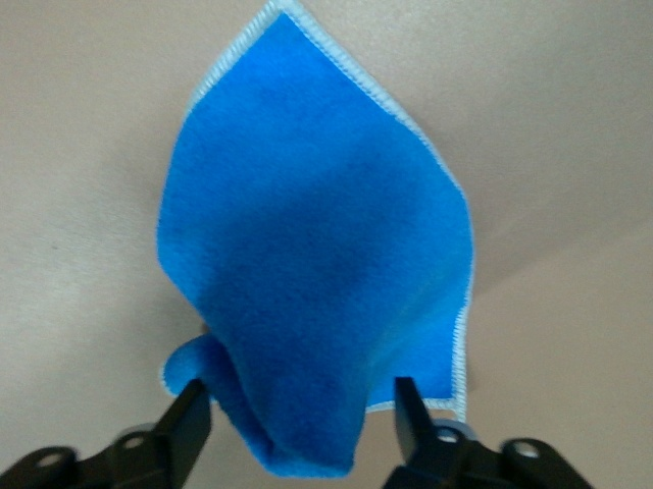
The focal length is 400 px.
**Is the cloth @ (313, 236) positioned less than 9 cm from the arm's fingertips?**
Yes

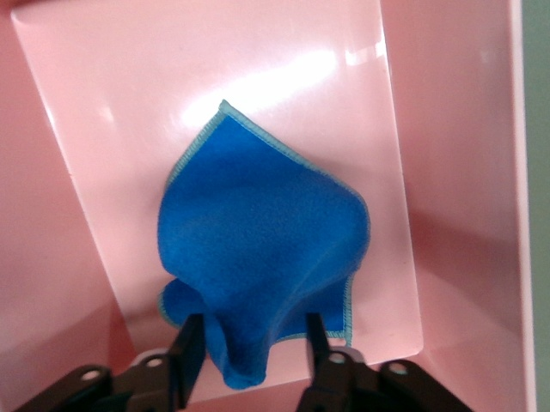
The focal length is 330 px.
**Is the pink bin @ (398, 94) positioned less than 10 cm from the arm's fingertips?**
No

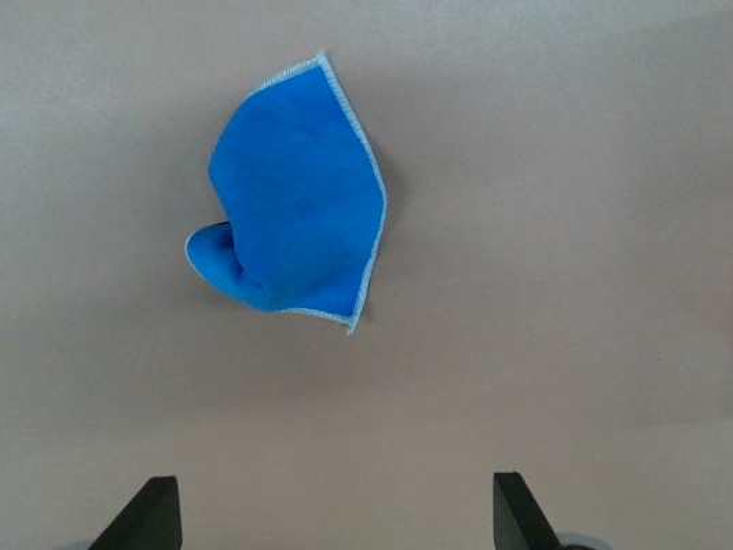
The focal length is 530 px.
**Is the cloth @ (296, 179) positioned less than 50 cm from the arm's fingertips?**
Yes

